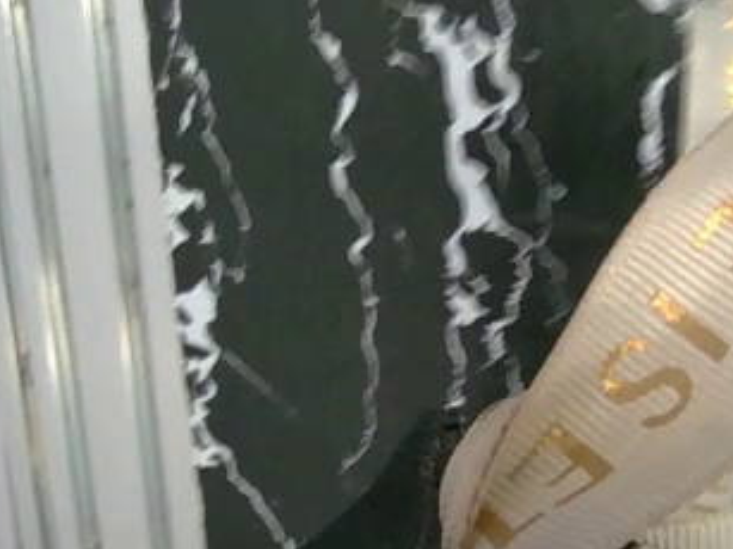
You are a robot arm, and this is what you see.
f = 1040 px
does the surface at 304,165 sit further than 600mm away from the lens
no

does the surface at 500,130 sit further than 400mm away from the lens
no

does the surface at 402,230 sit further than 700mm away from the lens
no

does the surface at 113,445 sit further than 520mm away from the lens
no

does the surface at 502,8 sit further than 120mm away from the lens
yes

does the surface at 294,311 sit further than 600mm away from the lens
no

